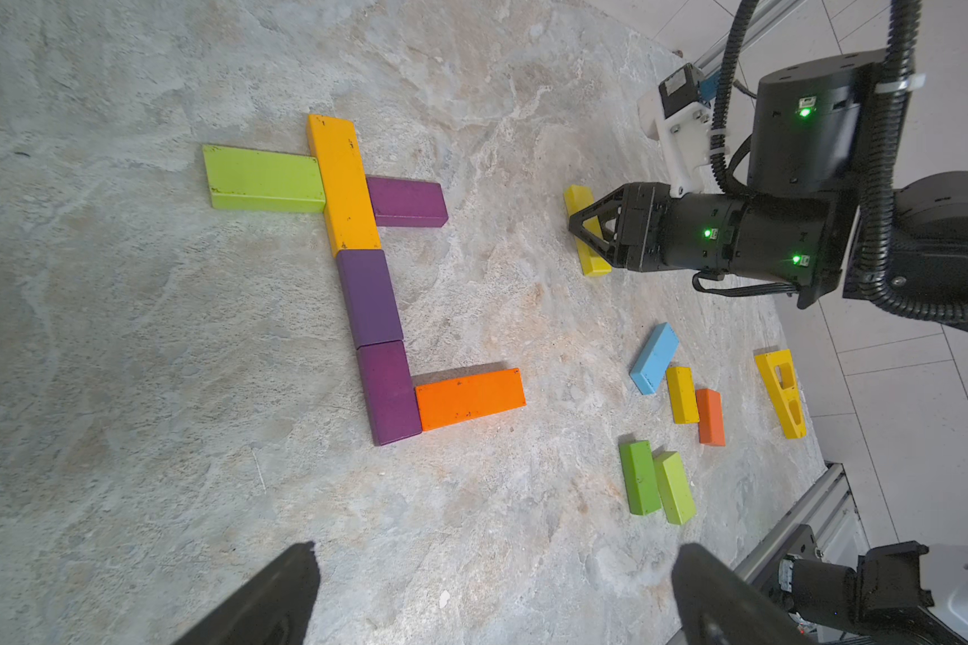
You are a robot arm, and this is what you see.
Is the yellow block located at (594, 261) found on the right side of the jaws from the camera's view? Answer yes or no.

Yes

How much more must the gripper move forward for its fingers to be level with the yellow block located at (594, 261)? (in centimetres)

30.5 cm

